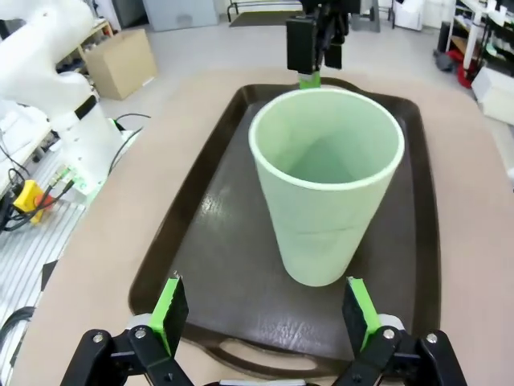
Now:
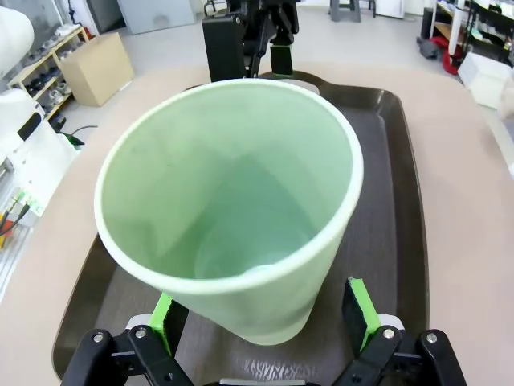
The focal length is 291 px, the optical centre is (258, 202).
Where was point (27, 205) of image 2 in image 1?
[72, 181]
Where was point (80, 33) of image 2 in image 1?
[105, 27]
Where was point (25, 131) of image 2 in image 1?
[81, 111]
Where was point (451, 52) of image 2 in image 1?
[466, 66]
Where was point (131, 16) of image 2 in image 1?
[155, 14]
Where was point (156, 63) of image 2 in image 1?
[179, 61]
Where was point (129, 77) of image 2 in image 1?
[152, 73]
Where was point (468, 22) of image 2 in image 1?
[483, 37]
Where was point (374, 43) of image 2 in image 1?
[392, 54]
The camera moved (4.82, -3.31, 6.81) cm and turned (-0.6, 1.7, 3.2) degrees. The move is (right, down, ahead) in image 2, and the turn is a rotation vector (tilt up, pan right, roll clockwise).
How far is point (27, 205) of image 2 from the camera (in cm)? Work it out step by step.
In image 1: (72, 181)
Lens distortion: too large to triangulate
Depth ≈ 47.2 cm
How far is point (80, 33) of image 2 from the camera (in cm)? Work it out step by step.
In image 1: (105, 27)
Lens distortion: too large to triangulate
Depth ≈ 237.1 cm
